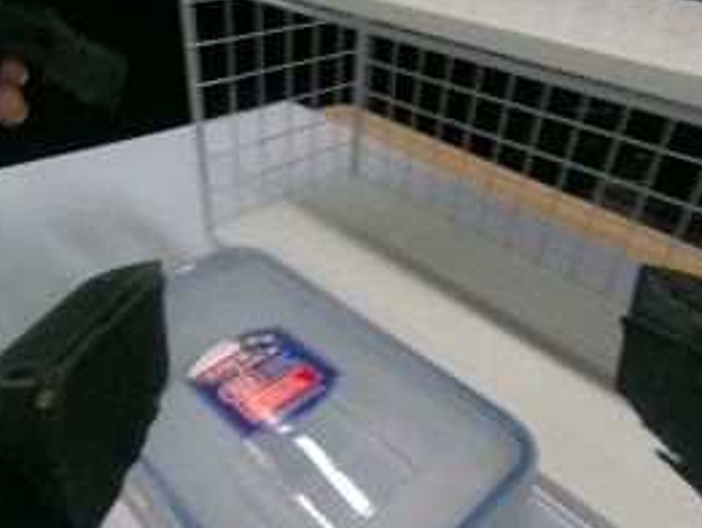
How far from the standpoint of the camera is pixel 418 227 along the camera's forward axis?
455 mm

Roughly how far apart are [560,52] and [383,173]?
35.5 centimetres

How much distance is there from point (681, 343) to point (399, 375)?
171 mm

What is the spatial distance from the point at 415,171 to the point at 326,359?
0.342m

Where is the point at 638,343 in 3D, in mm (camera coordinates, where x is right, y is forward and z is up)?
(43, 88, -12)

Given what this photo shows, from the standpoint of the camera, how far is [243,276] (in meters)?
0.300

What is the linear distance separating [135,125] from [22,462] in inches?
25.81

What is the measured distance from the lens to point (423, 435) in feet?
0.723

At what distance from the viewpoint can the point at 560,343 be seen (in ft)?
1.153

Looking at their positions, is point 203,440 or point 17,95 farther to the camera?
point 17,95

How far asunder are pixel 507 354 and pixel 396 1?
20.2 cm

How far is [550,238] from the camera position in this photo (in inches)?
18.04

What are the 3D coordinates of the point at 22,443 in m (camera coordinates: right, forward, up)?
(-0.035, 0.060, -0.019)

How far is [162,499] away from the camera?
0.190m

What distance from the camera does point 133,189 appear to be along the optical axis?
50.6 cm

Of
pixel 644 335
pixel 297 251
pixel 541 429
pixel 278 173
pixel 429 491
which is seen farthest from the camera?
pixel 278 173

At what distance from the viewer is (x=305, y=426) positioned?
0.217 meters

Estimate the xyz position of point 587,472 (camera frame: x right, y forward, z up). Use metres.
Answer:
(0.111, 0.275, -0.098)

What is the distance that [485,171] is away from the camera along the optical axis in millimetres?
563

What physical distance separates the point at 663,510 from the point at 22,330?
0.356m

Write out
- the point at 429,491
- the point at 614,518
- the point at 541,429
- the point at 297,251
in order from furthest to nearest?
the point at 297,251 > the point at 541,429 > the point at 614,518 > the point at 429,491

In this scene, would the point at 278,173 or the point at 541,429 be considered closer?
the point at 541,429
